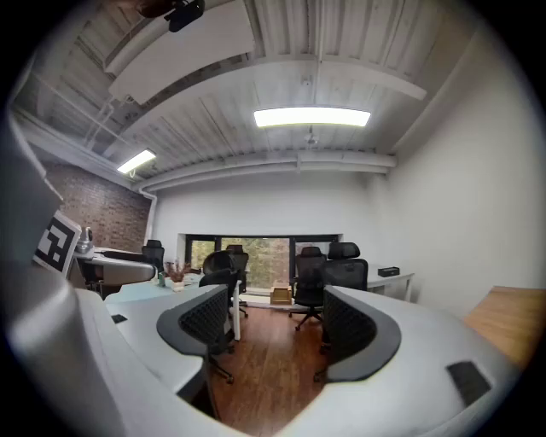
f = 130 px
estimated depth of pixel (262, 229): 2.181 m
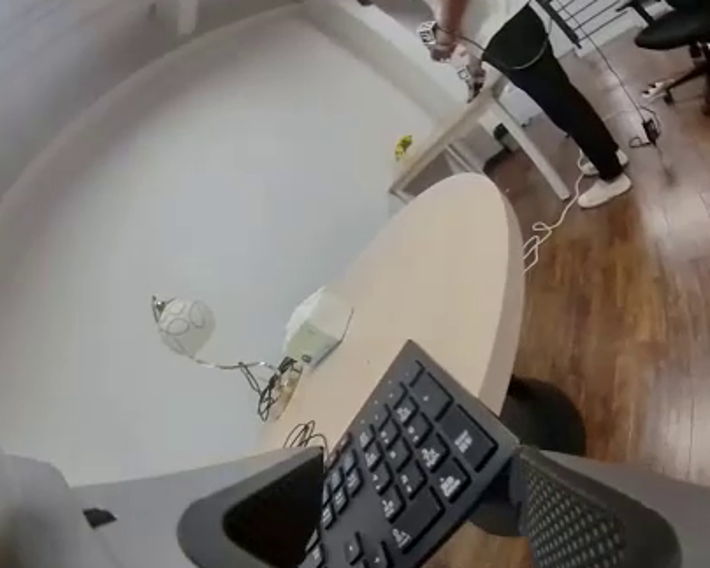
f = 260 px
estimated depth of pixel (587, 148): 0.907 m
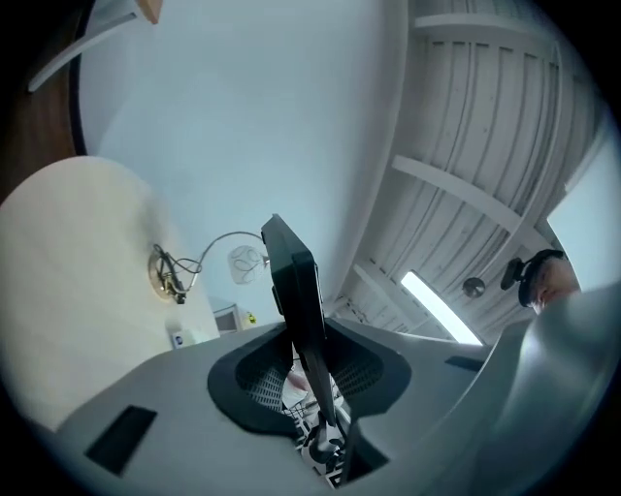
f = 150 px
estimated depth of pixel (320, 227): 1.615 m
